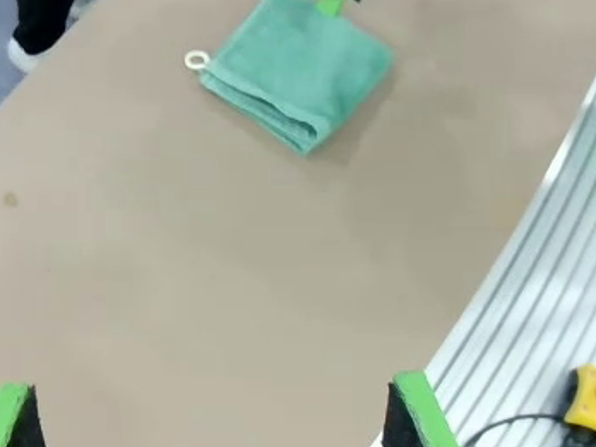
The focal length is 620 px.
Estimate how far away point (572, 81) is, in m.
0.716
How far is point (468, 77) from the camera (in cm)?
72.5
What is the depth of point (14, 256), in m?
0.703
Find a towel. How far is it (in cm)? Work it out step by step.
Location: (297, 67)
Opposite edges: (239, 27), (355, 107)
Apparent span = sqrt((355 - 239)^2 + (107 - 27)^2) = 141 px
True span ≈ 17.7 cm
Distance = focal length * true span / apparent span = 620 * 17.7 / 141 = 77.8 cm
